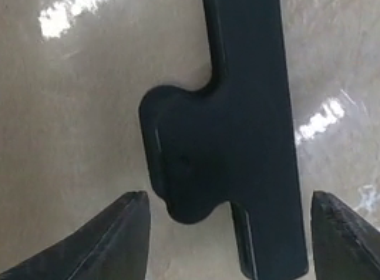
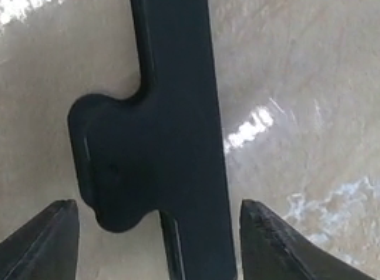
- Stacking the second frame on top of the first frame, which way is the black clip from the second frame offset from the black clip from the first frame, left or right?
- left
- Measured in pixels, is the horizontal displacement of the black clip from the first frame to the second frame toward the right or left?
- left
